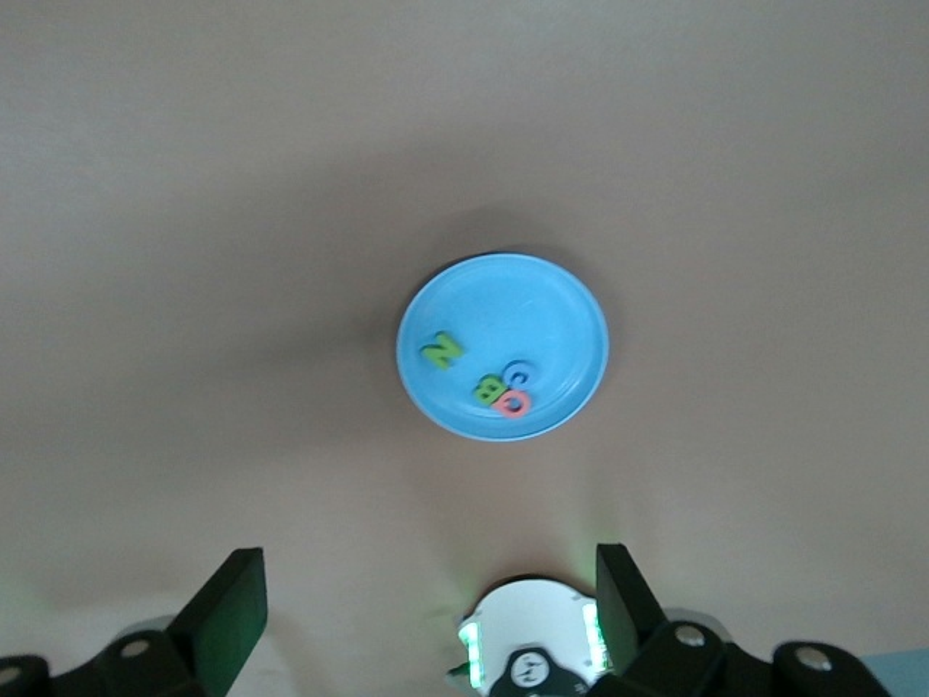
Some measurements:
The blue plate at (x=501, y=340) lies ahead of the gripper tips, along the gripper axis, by 15.4 in.
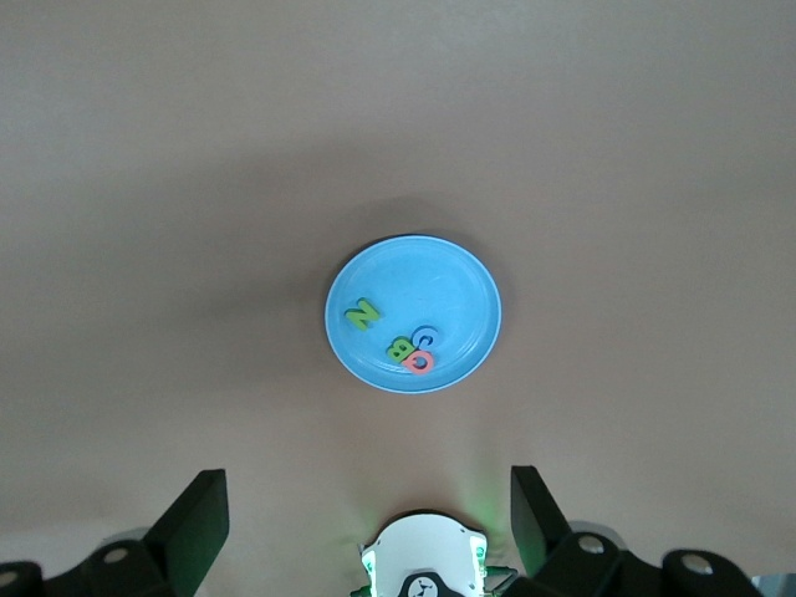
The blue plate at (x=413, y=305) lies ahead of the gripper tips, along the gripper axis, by 15.8 in.
